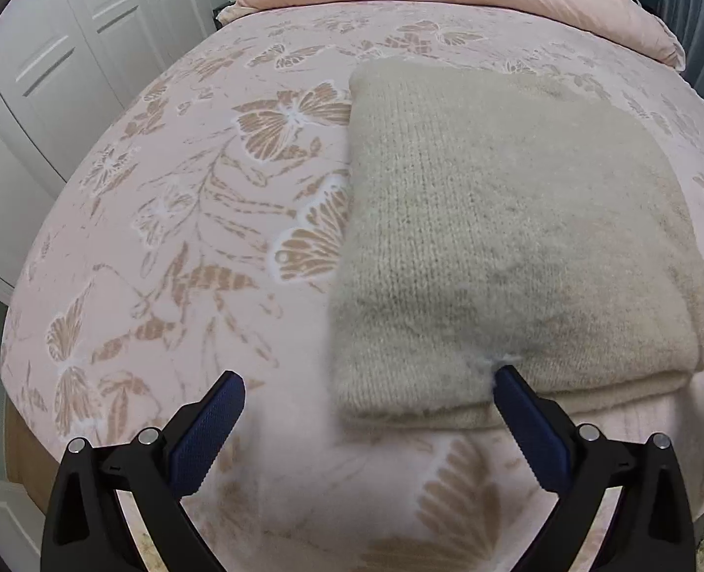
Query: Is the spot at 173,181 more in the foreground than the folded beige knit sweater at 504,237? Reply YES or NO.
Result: NO
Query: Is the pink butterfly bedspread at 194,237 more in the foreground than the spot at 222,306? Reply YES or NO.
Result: NO
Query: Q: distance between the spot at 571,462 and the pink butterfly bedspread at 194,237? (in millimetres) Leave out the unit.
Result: 238
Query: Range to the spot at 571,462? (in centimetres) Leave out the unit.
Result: 5.1
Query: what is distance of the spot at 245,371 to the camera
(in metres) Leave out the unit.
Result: 0.151
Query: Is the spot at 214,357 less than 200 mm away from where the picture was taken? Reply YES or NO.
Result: YES
